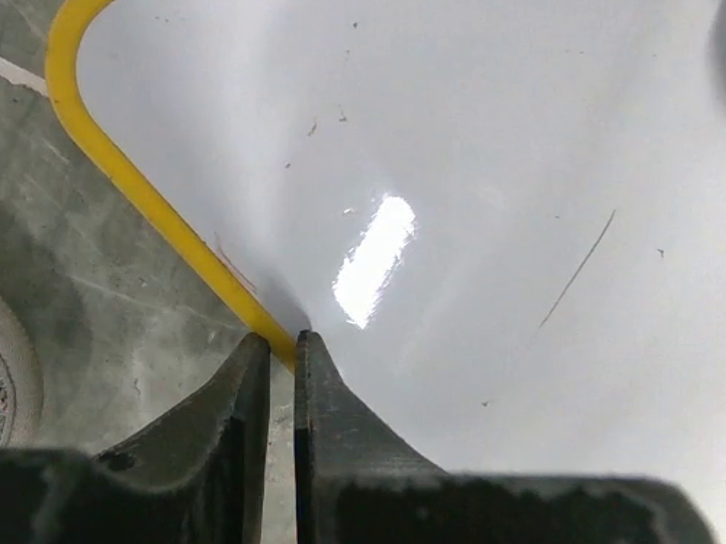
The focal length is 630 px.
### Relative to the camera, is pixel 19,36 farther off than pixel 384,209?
no

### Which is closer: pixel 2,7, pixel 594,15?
pixel 2,7

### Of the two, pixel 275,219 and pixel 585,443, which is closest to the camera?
pixel 275,219

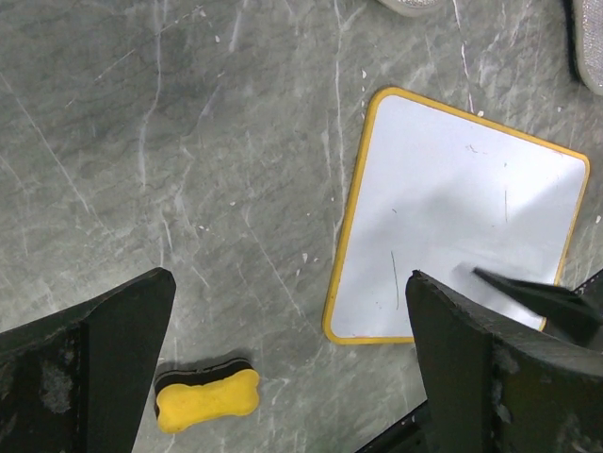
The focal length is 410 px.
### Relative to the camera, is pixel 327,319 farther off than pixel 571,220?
no

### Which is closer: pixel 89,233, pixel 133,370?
pixel 133,370

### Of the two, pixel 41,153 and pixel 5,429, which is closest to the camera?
pixel 5,429

